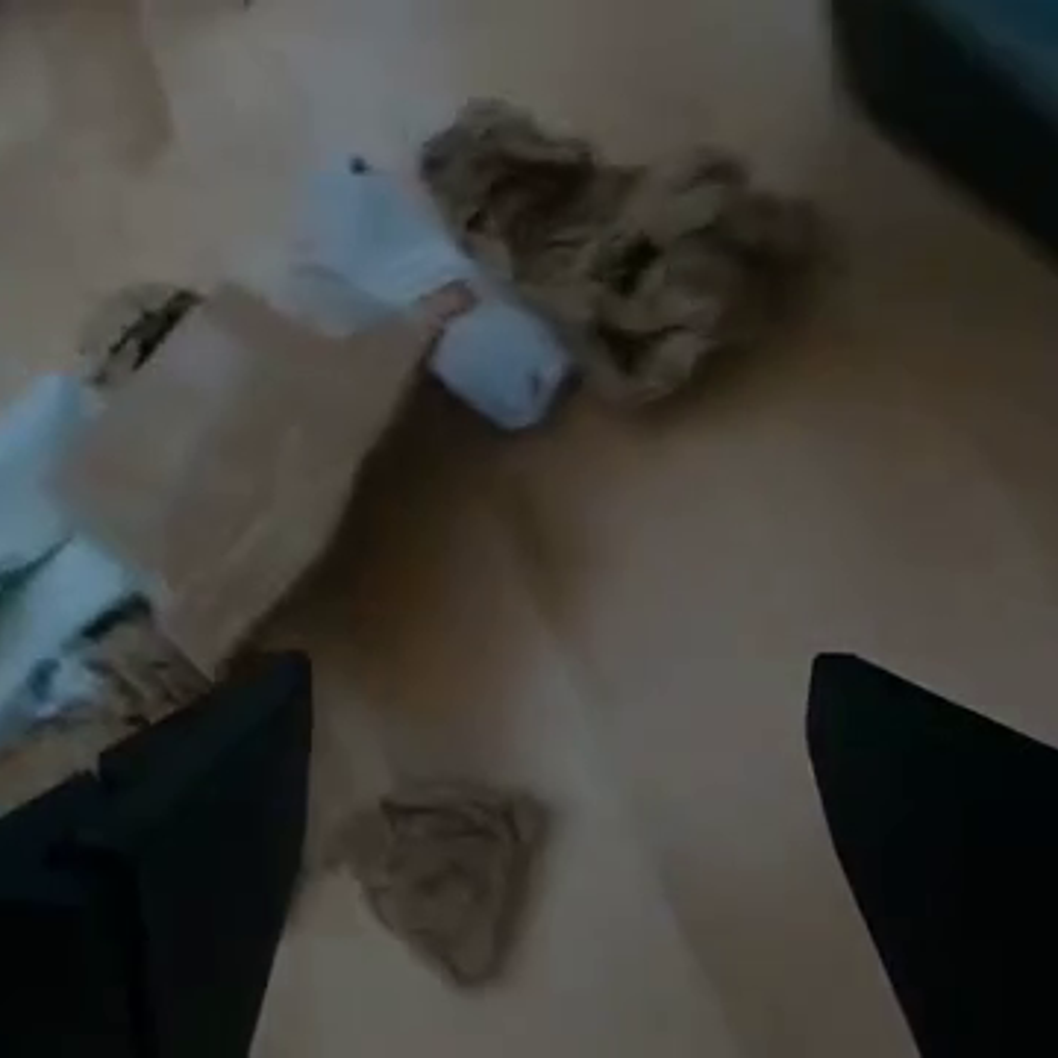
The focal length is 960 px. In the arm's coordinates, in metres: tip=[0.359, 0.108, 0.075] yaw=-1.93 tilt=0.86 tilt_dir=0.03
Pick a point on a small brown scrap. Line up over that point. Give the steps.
Small brown scrap: pixel (442, 865)
Spot straight below the gripper: (699, 793)
Offset right in the picture ~ -0.046 m
Offset up in the picture ~ -0.011 m
Picture right, in the arm's axes = (cos(yaw), sin(yaw)) = (cos(-1.93), sin(-1.93)) = (-0.352, -0.936)
Picture up, in the arm's axes = (-sin(yaw), cos(yaw)) = (0.936, -0.352)
Move = offset right * picture right + offset up * picture up = -0.046 * (-0.352, -0.936) + (-0.011) * (0.936, -0.352) = (0.006, 0.047) m
Goal = tip + move = (0.359, 0.108) + (0.006, 0.047) = (0.365, 0.155) m
Distance to move = sqrt(0.006**2 + 0.047**2) = 0.047 m
Lined up to begin with (within 0.02 m)? 0.047 >= 0.02, so no
